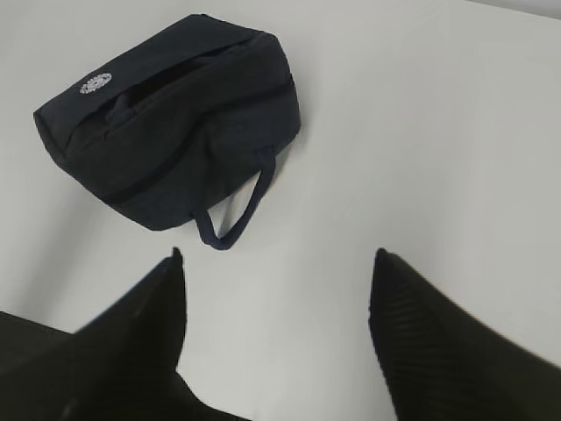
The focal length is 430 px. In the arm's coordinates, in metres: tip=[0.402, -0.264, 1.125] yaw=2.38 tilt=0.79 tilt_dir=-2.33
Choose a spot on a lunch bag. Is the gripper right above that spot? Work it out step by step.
Lunch bag: pixel (176, 115)
Where the gripper would land: (274, 338)
Gap right in the picture ≈ -0.081 m
Gap up in the picture ≈ 0.174 m
Picture right, in the arm's axes = (cos(yaw), sin(yaw)) = (cos(2.38), sin(2.38)) = (-0.724, 0.690)
Picture up, in the arm's axes = (-sin(yaw), cos(yaw)) = (-0.690, -0.724)
Move = gap right × picture right + gap up × picture up = -0.081 × (-0.724, 0.690) + 0.174 × (-0.690, -0.724) = (-0.061, -0.182) m
Target = tip + move = (0.402, -0.264) + (-0.061, -0.182) = (0.341, -0.446) m
Distance to move = √((-0.061)² + (-0.182)²) = 0.192 m
Lined up (within 0.02 m)? 0.192 ≥ 0.02, so no
